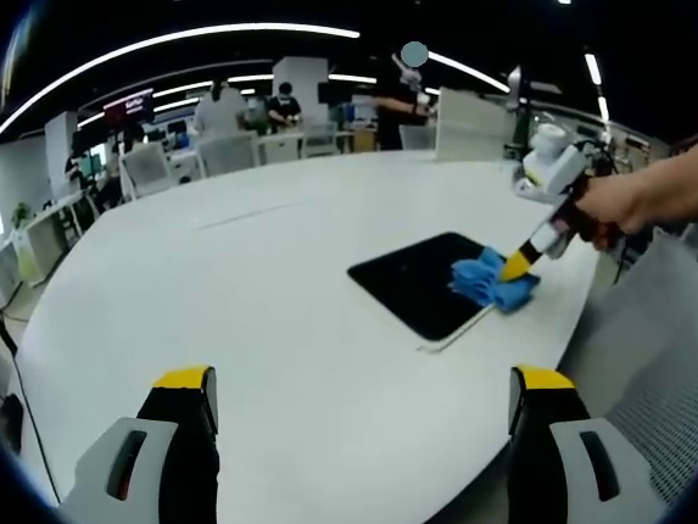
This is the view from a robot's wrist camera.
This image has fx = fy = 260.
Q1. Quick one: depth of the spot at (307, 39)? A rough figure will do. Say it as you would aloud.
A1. four thousand ninety millimetres

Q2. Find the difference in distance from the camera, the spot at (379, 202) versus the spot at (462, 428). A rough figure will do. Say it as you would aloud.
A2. four hundred thirty-four millimetres

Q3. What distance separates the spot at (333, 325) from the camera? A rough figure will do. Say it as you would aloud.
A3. two hundred sixty-three millimetres

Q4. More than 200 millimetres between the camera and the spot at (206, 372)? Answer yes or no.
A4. no

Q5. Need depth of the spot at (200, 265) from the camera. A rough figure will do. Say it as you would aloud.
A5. three hundred sixty-three millimetres

